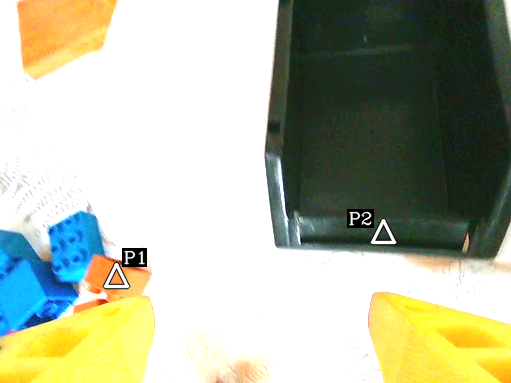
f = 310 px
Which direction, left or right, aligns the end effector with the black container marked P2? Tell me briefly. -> Right, judging by the image.
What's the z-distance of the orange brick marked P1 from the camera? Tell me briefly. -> Around 20.9 cm.
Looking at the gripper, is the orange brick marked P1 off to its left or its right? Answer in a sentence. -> It's left for the orange brick marked P1.
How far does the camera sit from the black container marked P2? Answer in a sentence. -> It's 17.4 cm away.
